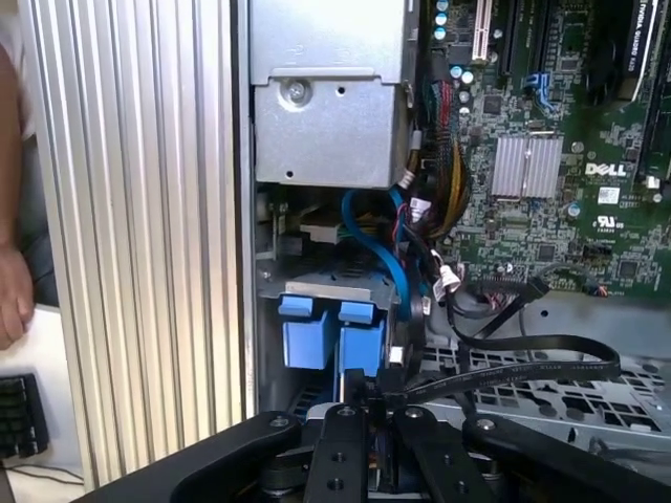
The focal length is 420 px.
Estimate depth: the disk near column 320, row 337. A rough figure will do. 22cm
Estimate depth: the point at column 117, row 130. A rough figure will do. 38cm
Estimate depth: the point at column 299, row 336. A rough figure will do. 22cm
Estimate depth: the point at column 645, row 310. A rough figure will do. 32cm
